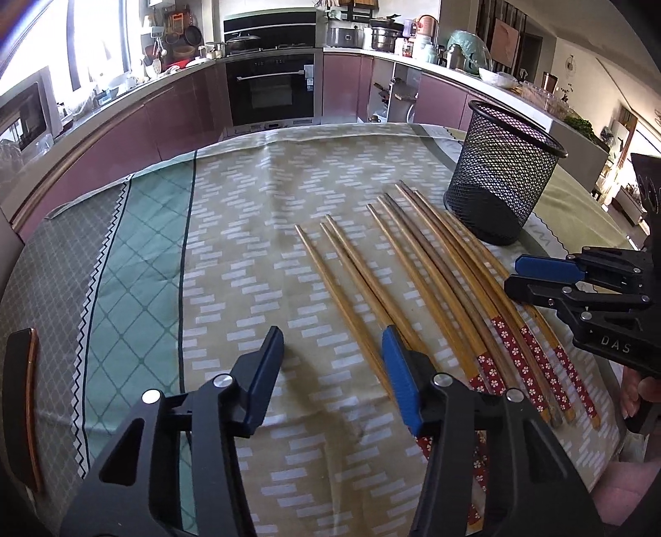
Please report the distance between the lens and point <240, 459>.
Answer:
I'd say 85 mm.
Of point <509, 217> and point <397, 190>, which lies nearer to the camera?
Answer:
Closer: point <509, 217>
So how far is point <479, 290> from point <503, 210>?
Answer:
They're about 68 mm apart.
distance camera point <257, 238>
Answer:
170 mm, roughly.
How far is point <479, 290> from where the picture was taken?
Answer:
Approximately 146 mm.
